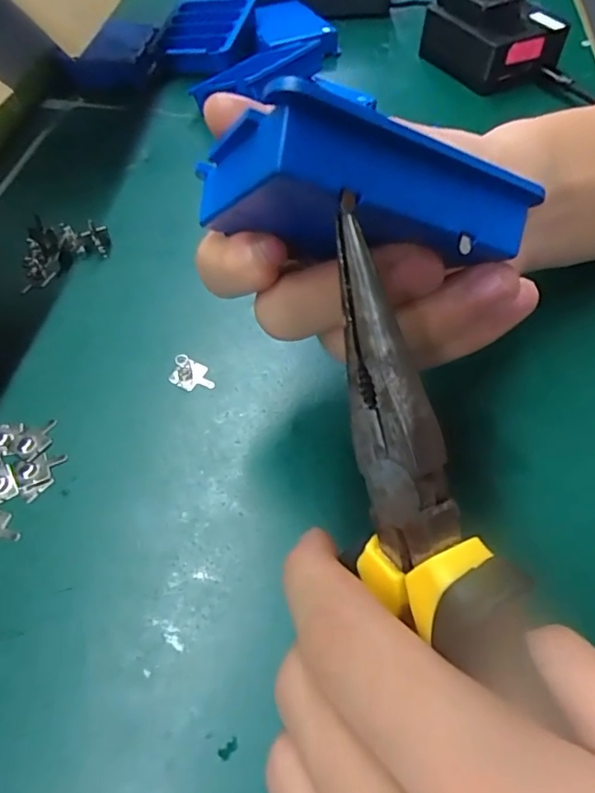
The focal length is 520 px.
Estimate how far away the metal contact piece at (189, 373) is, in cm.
22.8
